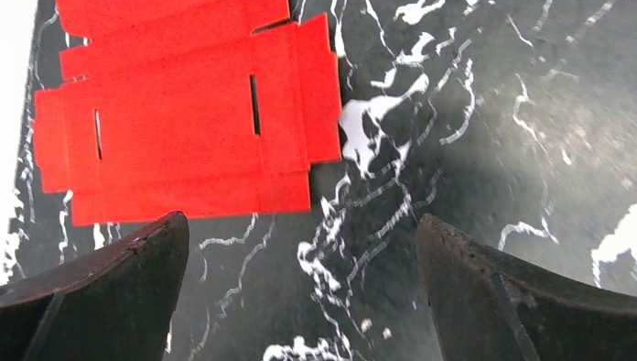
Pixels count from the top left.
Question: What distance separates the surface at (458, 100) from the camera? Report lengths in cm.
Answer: 18.8 cm

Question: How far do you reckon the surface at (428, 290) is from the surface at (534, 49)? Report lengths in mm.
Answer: 118 mm

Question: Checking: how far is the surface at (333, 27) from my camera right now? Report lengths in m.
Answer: 0.206 m

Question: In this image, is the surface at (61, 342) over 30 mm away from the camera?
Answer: Yes

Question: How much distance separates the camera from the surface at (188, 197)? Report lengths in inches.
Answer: 9.7 in

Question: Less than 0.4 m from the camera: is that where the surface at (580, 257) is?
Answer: Yes

